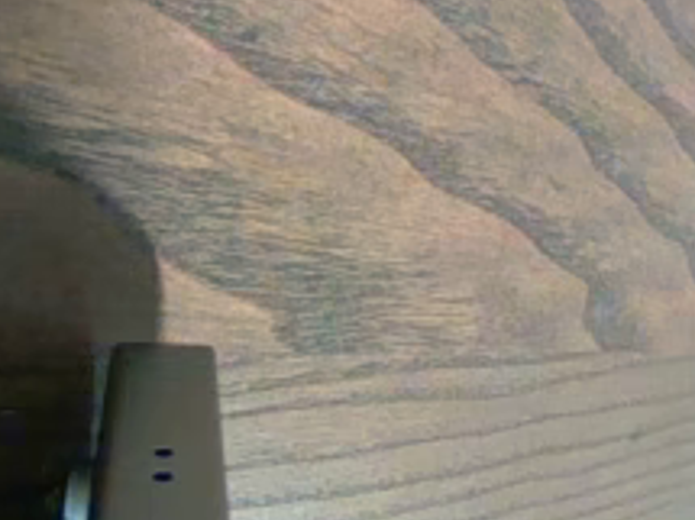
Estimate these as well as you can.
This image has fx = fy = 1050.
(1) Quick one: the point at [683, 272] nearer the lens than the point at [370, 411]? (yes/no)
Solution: No
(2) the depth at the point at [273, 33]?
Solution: About 9.2 centimetres
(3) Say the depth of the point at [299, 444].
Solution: About 11.4 centimetres
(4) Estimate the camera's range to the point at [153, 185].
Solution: About 8.5 centimetres
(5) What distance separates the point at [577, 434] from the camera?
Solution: About 18.6 centimetres
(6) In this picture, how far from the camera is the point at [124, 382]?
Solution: About 7.9 centimetres
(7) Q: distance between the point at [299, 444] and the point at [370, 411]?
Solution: About 1.3 centimetres
